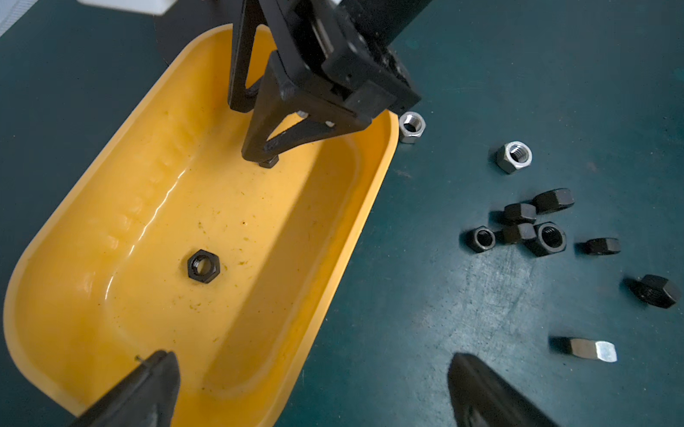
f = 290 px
What's the camera's distance to point x=632, y=145?
[A] 13.3cm [B] 29.9cm [C] 19.9cm [D] 8.8cm
Answer: B
Report the depth value at point x=134, y=306.
[A] 19.8cm [B] 55.0cm [C] 39.1cm [D] 27.8cm
Answer: A
the depth at point x=481, y=302?
[A] 23.7cm [B] 47.0cm
Answer: A
Is point x=335, y=384 further back in the scene than point x=630, y=89?
[A] No [B] Yes
Answer: A
Tell me how far into the scene point x=268, y=262 sits, measured from the camera.
[A] 21.9cm [B] 13.5cm
Answer: A
